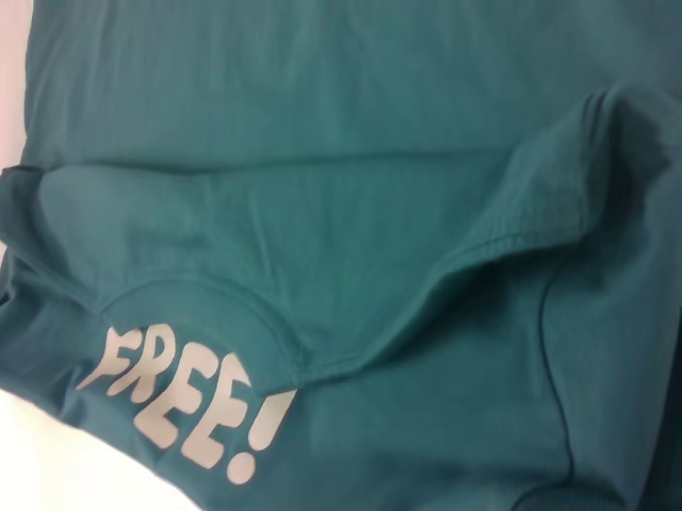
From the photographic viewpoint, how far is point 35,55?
1.729 feet

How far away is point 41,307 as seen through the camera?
459mm

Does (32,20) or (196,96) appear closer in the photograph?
(196,96)

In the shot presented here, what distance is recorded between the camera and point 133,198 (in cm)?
38.5

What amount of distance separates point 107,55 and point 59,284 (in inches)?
6.31

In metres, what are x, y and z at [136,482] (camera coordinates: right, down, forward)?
(-0.122, 0.130, 0.376)

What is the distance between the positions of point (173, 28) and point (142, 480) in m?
0.27

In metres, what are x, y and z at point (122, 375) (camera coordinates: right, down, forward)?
(-0.137, 0.071, 0.394)

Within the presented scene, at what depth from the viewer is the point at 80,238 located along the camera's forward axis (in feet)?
1.41

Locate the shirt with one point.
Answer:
[321, 128]

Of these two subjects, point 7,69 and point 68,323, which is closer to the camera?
point 68,323

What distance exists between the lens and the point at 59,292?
449mm

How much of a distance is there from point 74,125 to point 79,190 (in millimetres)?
69

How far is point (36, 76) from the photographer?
20.59 inches

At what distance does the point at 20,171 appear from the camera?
48.6 cm

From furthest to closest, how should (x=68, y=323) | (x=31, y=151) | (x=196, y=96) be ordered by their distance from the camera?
(x=31, y=151) > (x=68, y=323) > (x=196, y=96)

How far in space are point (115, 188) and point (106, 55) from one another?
109 mm

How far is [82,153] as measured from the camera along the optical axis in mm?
456
